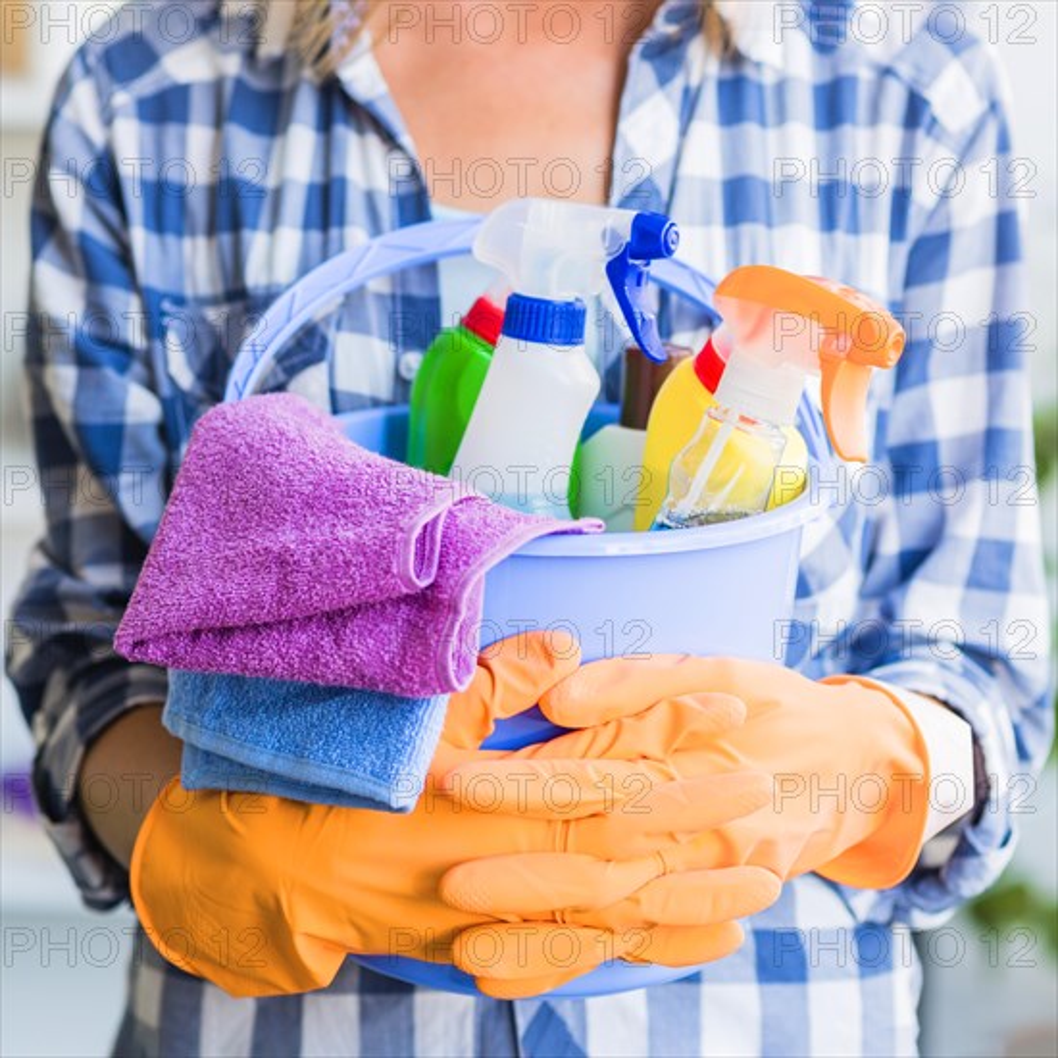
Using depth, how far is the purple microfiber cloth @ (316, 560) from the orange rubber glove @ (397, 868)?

13.1 cm

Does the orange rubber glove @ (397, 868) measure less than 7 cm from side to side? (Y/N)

N

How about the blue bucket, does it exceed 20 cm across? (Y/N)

Y

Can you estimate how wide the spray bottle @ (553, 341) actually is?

6.0 cm

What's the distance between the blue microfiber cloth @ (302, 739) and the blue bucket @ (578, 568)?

11.5 cm

